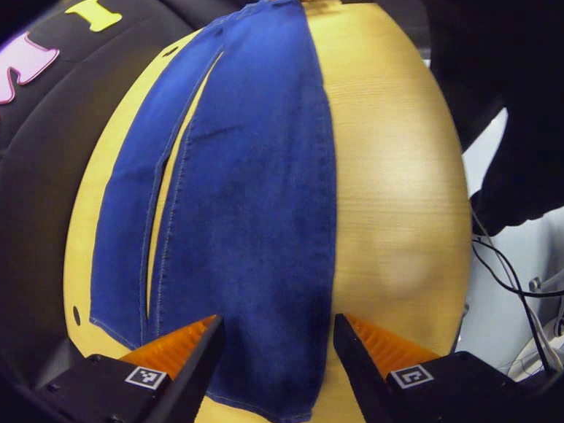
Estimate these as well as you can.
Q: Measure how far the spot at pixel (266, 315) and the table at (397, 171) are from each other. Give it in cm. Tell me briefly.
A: 15.9 cm or so.
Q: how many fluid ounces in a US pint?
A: 16 fluid ounces
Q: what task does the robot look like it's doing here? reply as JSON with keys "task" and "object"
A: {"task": "handling or folding a garment", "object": "blue denim pants"}
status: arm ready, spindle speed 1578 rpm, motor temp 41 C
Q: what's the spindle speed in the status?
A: 1578 rpm
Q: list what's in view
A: Blue denim pants, a yellowish wood-look table, two gripper fingers with orange pads and square markers, some cables, and parts of letter shapes on a dark surface.
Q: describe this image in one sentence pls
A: A wrist-camera view looks down at blue denim pants laid out on a light wood-look table, with the gripper's two fingers at the bottom of the frame.
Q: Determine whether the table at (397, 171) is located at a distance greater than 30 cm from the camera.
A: nope
